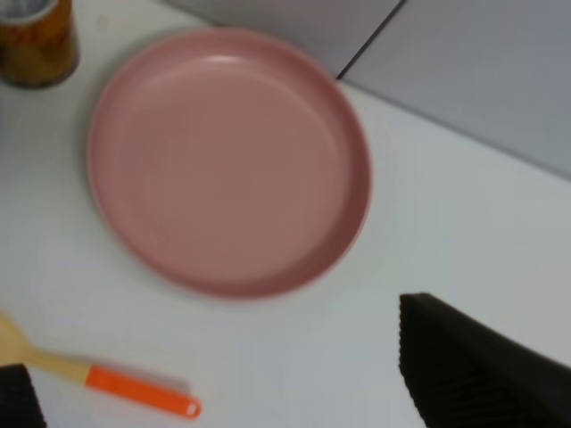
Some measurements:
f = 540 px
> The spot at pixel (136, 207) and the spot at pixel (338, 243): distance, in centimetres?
15.7
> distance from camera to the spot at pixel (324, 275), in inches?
16.5
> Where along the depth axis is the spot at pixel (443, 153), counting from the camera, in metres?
0.486
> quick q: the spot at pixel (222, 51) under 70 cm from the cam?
Yes.
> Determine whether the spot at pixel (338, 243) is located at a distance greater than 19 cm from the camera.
Yes.
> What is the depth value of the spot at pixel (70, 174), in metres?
0.399
